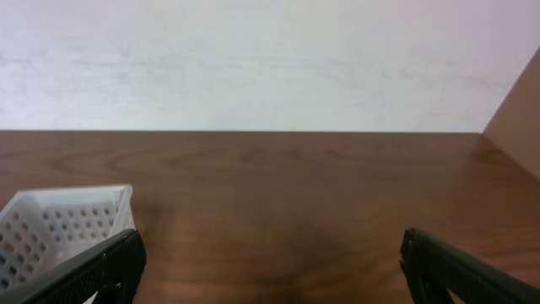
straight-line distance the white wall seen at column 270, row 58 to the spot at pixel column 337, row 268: 0.362m.
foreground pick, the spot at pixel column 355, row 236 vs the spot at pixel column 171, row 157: The spot at pixel column 355, row 236.
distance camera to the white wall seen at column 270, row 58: 0.500m.
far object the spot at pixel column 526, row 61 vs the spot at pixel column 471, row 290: The spot at pixel column 526, row 61.
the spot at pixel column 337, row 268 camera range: 0.346m.
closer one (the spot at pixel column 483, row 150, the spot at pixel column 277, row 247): The spot at pixel column 277, row 247.
